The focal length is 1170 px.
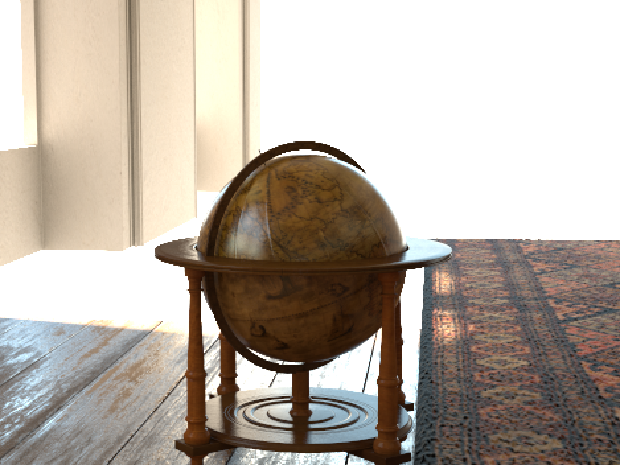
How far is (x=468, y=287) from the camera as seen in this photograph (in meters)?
9.98

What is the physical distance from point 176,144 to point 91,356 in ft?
24.6

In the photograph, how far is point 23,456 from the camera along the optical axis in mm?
5273

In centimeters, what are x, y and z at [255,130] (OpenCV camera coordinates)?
(-99, -186, 2135)

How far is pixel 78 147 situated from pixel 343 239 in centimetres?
811

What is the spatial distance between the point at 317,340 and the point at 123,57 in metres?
8.12

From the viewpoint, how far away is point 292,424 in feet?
16.6

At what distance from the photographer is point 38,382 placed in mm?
6658

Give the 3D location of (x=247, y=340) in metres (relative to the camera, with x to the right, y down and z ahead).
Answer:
(-0.26, 0.45, 4.94)

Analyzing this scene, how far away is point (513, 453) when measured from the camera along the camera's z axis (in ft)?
17.8

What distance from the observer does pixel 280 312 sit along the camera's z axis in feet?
15.6

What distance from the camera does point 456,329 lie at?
8.20m

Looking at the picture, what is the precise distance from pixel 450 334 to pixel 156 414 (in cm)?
266

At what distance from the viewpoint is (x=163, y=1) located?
45.3 feet

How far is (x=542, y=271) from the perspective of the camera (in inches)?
430

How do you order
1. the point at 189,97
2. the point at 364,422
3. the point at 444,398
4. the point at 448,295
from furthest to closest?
1. the point at 189,97
2. the point at 448,295
3. the point at 444,398
4. the point at 364,422

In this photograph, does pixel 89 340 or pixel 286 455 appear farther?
pixel 89 340

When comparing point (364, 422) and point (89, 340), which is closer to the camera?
point (364, 422)

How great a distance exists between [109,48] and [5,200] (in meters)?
2.03

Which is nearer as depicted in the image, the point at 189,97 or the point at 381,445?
the point at 381,445

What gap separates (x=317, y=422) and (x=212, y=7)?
15605 millimetres

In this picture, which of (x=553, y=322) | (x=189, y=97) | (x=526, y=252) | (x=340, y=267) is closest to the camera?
(x=340, y=267)

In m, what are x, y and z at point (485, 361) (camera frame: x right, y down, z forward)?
(1.05, 0.78, 7.24)
